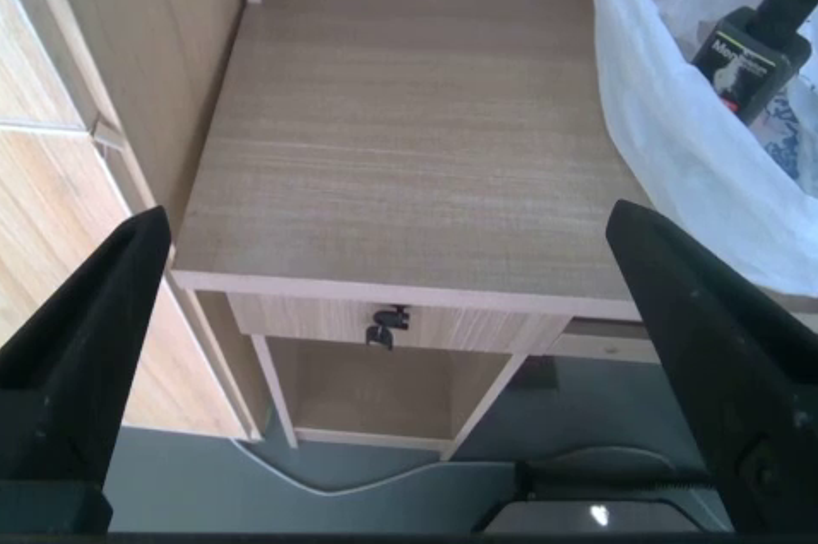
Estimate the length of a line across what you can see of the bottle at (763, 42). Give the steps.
Physical size: about 6.2 cm
Opposite edges: (727, 15), (798, 68)
Apparent size = sqrt((798 - 727)^2 + (68 - 15)^2) = 89 px
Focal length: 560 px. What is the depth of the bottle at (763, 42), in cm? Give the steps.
Depth = focal length * physical size / apparent size = 560 * 6.2 / 89 = 39.0 cm
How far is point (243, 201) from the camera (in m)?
0.445
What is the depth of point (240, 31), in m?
0.558
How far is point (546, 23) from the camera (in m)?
0.574
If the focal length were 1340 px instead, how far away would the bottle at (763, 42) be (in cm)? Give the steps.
Depth = focal length * physical size / apparent size = 1340 * 6.2 / 89 = 93.3 cm
